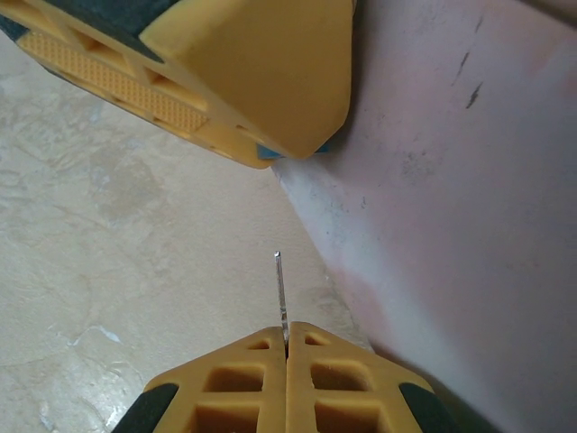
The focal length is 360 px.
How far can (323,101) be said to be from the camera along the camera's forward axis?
0.067m

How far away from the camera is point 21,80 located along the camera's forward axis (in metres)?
0.306

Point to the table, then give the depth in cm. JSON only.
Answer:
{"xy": [135, 225], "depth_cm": 22.1}

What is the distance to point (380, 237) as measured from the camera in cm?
7.8

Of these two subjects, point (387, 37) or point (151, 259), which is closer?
point (387, 37)

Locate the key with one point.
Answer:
(280,290)

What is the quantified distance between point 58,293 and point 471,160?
0.742ft

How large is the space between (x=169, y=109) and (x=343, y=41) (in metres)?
0.040

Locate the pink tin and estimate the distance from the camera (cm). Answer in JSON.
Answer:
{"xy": [450, 234], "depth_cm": 6.5}

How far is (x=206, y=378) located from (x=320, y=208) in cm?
4.9

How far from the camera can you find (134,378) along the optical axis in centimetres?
17.8

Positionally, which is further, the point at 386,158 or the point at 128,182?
the point at 128,182

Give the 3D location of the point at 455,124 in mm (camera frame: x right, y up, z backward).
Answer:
(30, 16, -62)

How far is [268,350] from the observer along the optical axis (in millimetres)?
77

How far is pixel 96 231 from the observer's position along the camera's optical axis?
0.222 metres

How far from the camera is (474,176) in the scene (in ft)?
0.198

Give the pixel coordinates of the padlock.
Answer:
(268, 152)

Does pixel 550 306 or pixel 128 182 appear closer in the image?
pixel 550 306

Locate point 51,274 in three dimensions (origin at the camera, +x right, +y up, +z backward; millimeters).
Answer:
(-141, -36, -212)

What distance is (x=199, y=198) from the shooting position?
22.4 cm

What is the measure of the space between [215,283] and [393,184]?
144mm
